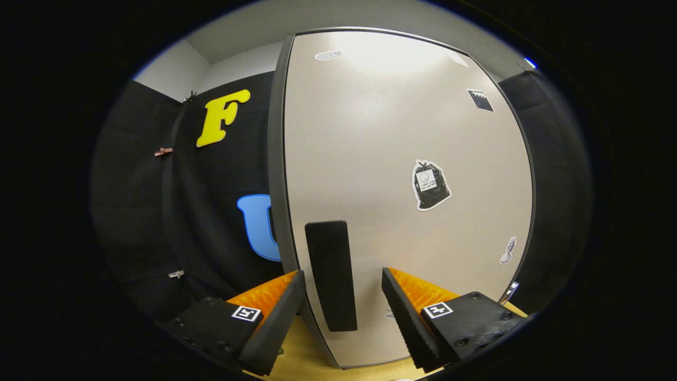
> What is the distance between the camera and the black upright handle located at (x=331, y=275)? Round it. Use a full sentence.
The estimated depth of the black upright handle located at (x=331, y=275) from the camera is 6 inches.
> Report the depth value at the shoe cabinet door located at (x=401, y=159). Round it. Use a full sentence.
The depth of the shoe cabinet door located at (x=401, y=159) is 6 inches.
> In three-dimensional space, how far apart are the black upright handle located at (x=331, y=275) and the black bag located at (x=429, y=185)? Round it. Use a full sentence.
As the crow flies, the black upright handle located at (x=331, y=275) to the black bag located at (x=429, y=185) is 5 inches.
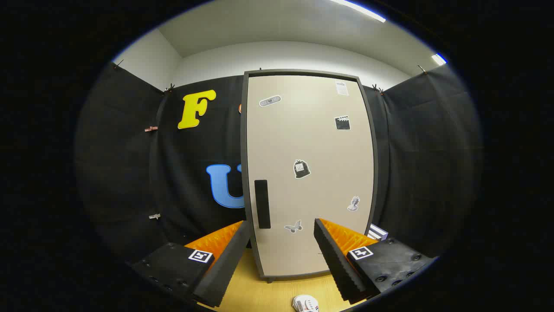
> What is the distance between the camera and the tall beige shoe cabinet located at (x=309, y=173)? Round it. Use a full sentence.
The estimated depth of the tall beige shoe cabinet located at (x=309, y=173) from the camera is 13 inches.
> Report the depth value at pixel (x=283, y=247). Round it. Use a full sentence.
The depth of pixel (x=283, y=247) is 13 inches.
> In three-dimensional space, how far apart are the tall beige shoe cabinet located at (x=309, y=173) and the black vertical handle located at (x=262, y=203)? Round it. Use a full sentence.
As the crow flies, the tall beige shoe cabinet located at (x=309, y=173) to the black vertical handle located at (x=262, y=203) is 6 inches.
